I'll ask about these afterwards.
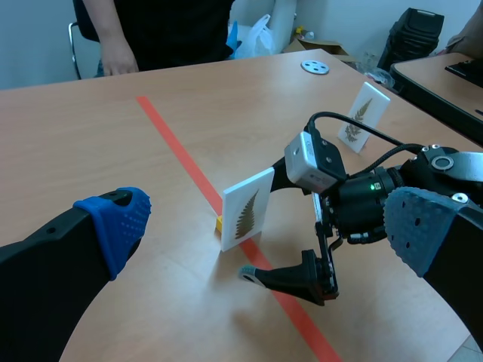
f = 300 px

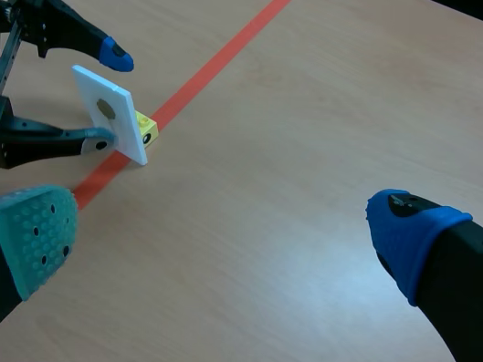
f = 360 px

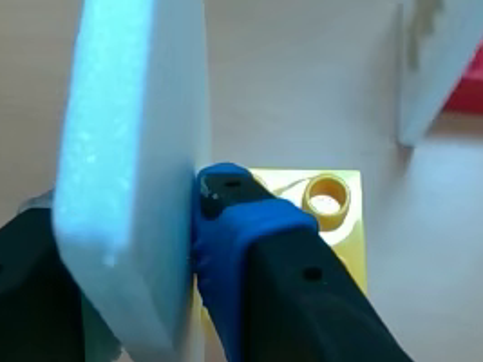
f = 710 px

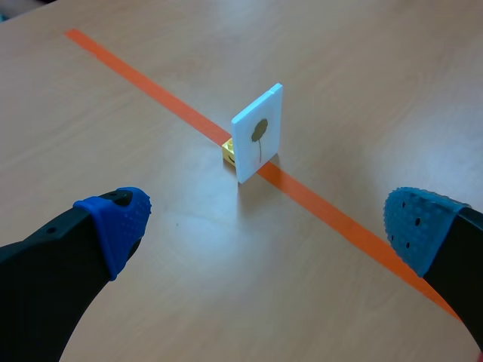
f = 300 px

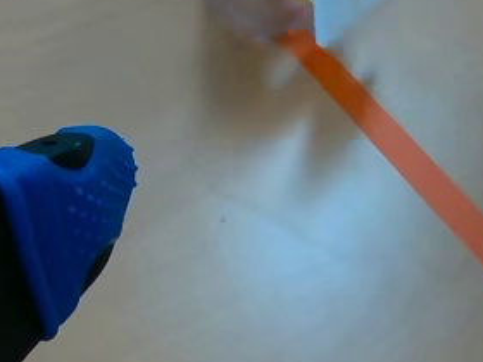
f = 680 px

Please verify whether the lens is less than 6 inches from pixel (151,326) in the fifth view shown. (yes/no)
No.

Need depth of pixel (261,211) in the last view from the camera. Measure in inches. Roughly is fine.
13 inches.

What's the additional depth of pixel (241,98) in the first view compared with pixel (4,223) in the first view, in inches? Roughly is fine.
10 inches.

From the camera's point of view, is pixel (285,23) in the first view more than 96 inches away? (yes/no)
No.

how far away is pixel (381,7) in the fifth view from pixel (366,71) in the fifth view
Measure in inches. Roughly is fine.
2 inches.

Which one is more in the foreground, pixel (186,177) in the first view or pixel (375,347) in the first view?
Pixel (375,347) in the first view.

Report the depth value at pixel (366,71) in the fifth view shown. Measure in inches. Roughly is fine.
15 inches.

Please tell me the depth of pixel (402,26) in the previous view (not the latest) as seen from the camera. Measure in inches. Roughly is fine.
17 inches.

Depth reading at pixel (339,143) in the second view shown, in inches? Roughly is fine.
15 inches.

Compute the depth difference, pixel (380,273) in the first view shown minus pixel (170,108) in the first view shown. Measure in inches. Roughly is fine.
-6 inches.

